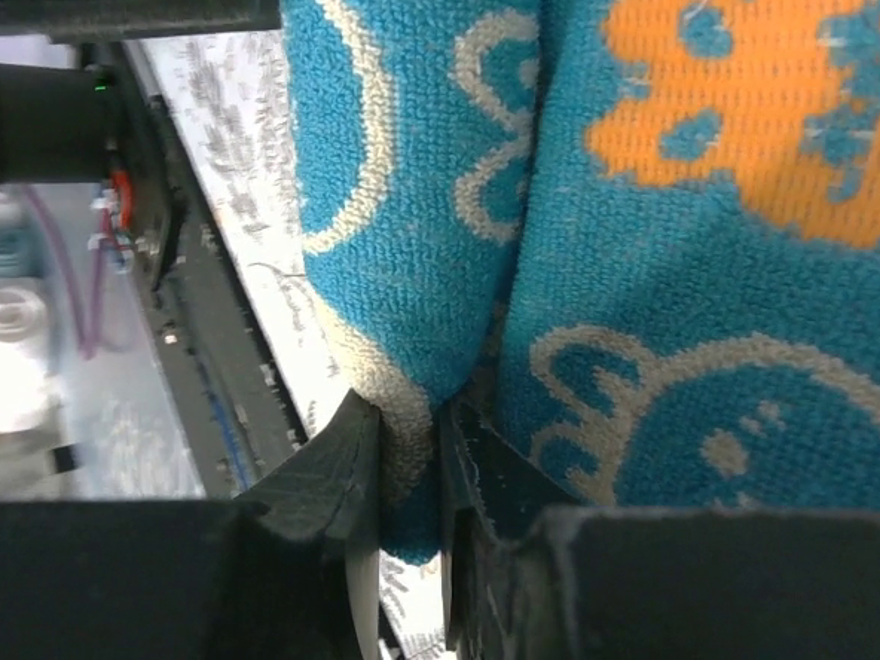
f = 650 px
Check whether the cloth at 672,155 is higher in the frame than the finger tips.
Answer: yes
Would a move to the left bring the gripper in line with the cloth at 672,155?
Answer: no
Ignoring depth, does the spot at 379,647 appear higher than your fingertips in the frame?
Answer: no
